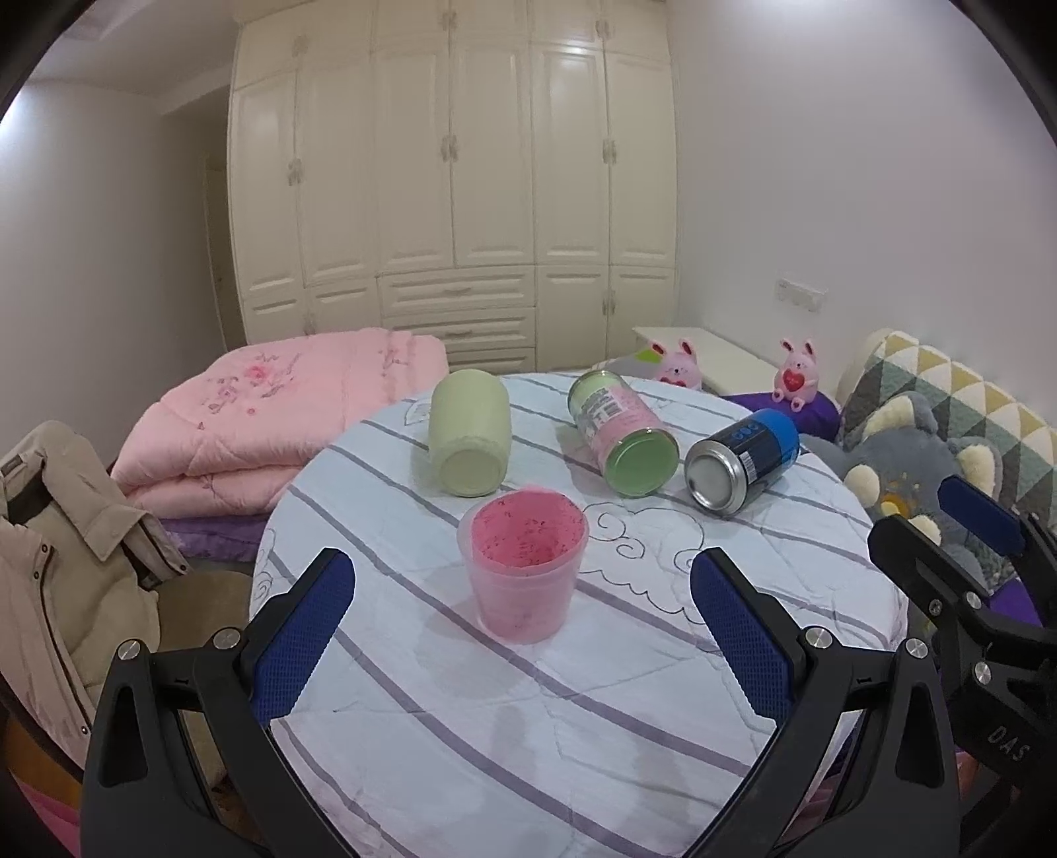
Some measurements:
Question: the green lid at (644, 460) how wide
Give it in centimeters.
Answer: 6.2 centimeters

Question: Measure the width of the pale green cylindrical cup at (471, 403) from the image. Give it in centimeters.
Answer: 6.9 centimeters

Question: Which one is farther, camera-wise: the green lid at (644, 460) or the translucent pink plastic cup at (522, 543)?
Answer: the green lid

